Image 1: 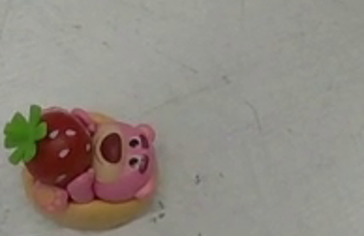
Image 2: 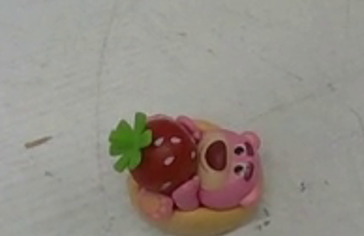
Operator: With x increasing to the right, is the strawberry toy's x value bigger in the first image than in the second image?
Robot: No
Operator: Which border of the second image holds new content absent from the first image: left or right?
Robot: Left
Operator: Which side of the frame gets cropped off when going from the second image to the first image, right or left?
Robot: Left
